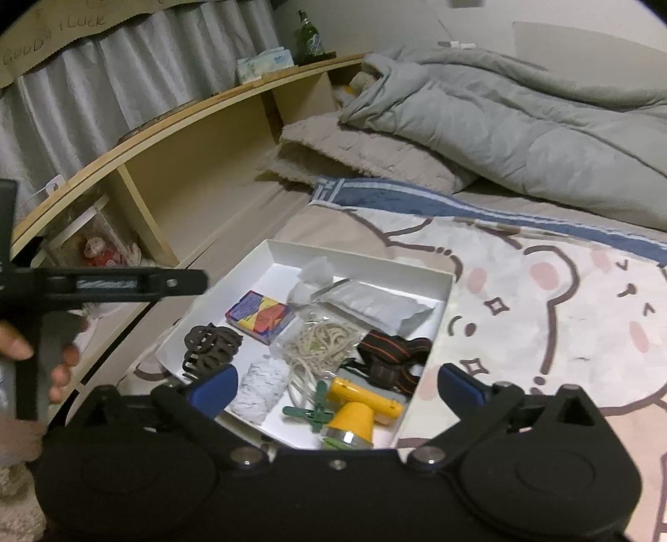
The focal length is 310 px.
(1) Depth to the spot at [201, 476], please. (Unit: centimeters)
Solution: That's 4.6 centimeters.
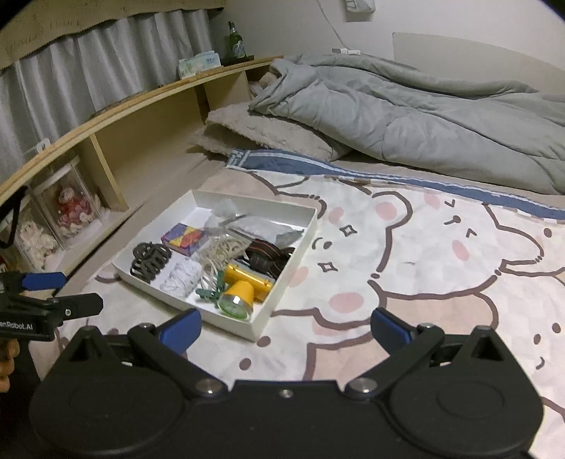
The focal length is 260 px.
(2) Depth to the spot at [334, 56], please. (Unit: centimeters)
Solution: That's 80.7 centimeters.
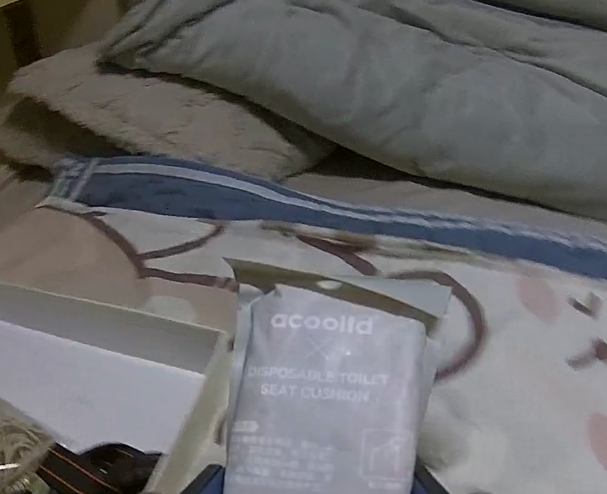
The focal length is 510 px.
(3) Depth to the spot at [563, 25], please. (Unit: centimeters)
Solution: That's 68.0 centimeters.
